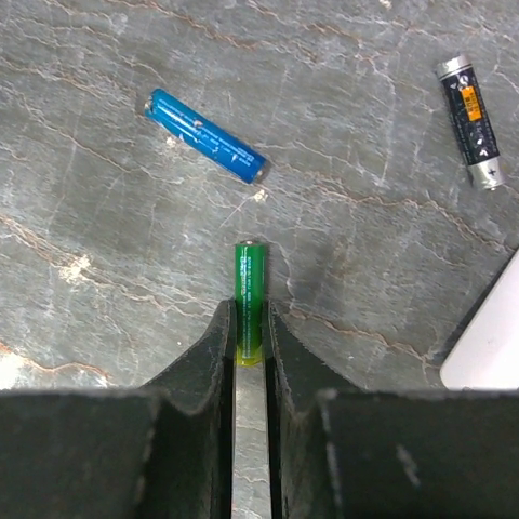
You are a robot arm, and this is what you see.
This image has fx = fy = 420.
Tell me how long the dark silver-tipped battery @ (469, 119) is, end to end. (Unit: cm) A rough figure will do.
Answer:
4 cm
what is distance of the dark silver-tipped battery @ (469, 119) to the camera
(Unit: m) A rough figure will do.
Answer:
0.13 m
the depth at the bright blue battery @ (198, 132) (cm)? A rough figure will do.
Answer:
14 cm
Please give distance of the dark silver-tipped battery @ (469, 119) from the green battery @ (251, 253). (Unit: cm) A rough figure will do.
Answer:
8 cm
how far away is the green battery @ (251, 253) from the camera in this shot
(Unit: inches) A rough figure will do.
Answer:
6 in
